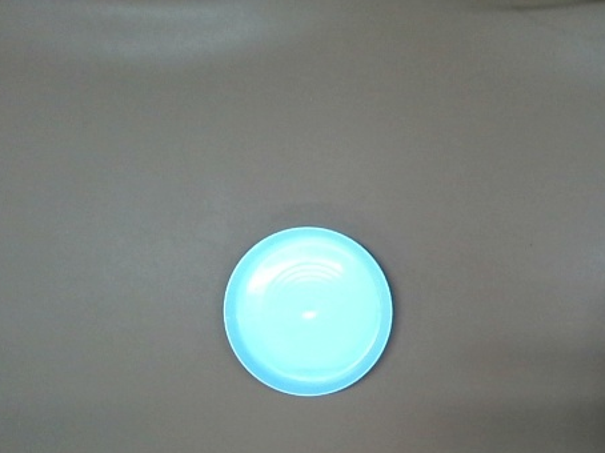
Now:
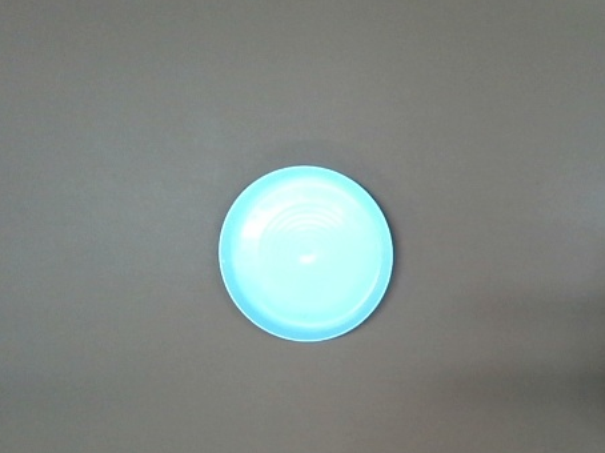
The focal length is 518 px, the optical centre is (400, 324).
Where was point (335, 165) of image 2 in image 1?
[337, 227]
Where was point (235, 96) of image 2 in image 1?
[244, 161]
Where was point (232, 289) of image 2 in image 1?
[235, 344]
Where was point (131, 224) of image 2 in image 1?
[139, 280]
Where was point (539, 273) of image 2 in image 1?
[534, 330]
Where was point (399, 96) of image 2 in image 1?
[399, 163]
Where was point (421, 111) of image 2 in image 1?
[420, 177]
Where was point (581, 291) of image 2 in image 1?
[575, 347]
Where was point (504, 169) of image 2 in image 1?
[499, 231]
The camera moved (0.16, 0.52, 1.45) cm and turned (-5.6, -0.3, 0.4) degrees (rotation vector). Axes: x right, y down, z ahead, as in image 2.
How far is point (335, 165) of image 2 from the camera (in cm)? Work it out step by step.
Match in image 1: (337, 227)
Lens distortion: small
Corrected for the turn = (337, 227) rotated by (5.6, 0.3, -0.4) degrees = (337, 174)
Parallax in y = 174 - 165 = 9 px, too small to triangulate
Estimated depth ≈ 55.3 cm
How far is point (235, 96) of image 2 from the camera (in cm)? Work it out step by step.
Match in image 1: (244, 161)
Lens distortion: small
Corrected for the turn = (244, 161) rotated by (5.6, 0.3, -0.4) degrees = (240, 105)
Parallax in y = 105 - 96 = 9 px, too small to triangulate
Estimated depth ≈ 54.4 cm
